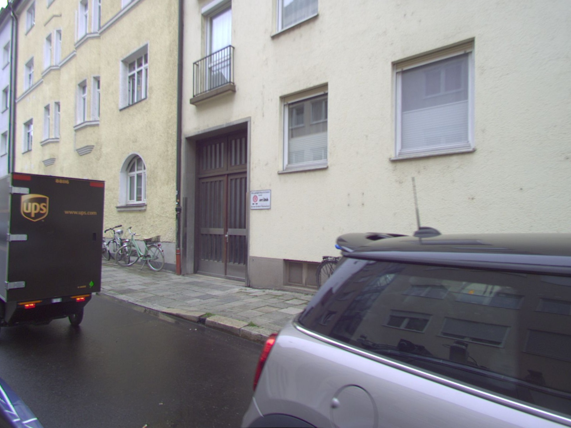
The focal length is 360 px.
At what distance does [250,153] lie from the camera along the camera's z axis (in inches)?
303

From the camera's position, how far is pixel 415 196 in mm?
5389

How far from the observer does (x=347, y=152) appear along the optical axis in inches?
244

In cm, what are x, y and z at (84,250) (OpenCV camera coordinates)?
(-244, 44, 431)

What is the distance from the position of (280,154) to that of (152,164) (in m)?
4.95

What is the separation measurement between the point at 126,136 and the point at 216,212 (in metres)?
4.29

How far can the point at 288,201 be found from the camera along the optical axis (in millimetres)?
7001

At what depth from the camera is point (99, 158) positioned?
12902 millimetres

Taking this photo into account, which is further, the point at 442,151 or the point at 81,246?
the point at 442,151

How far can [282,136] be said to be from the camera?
7.29m

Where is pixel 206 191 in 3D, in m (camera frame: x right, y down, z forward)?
(-2.08, -0.57, 9.37)

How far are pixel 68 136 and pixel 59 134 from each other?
5.10 feet

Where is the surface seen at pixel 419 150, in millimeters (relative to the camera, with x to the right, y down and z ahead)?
(2064, -955, 5487)

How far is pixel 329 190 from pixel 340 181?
28 cm

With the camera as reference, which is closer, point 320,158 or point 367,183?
point 367,183

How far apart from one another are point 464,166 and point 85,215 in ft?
16.5

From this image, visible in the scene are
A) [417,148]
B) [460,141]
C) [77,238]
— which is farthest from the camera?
[417,148]

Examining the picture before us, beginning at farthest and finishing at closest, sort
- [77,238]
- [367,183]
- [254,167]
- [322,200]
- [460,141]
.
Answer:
[254,167]
[322,200]
[367,183]
[460,141]
[77,238]

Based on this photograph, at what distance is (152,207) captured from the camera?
34.1 feet

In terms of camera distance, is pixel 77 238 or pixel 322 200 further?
pixel 322 200

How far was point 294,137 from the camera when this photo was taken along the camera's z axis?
23.8 feet

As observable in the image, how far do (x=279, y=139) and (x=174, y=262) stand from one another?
462 centimetres

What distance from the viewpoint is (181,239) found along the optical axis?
9.32 m
